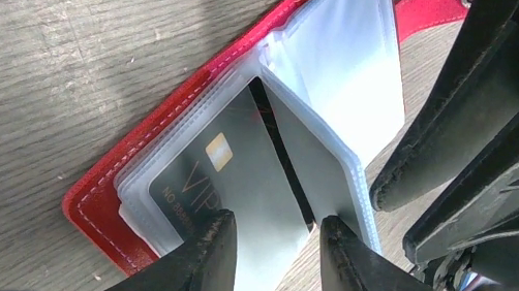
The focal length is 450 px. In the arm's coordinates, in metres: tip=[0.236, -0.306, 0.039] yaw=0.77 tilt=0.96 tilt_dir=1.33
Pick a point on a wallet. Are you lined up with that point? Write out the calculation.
Wallet: at (256, 146)
Where the gripper would land if lowered straight down: (243, 206)
Offset right in the picture ~ 0.007 m
Offset up in the picture ~ 0.021 m
Picture right, in the arm's axes = (cos(yaw), sin(yaw)) = (cos(0.77), sin(0.77)) = (0.718, 0.696)
Picture up, in the arm's axes = (-sin(yaw), cos(yaw)) = (-0.696, 0.718)
Move = offset right * picture right + offset up * picture up = 0.007 * (0.718, 0.696) + 0.021 * (-0.696, 0.718) = (-0.010, 0.020) m
Target = tip + move = (0.236, -0.306) + (-0.010, 0.020) = (0.226, -0.286) m
Distance to move = sqrt((-0.010)**2 + 0.020**2) = 0.022 m
Lined up (within 0.02 m)? 0.022 >= 0.02, so no
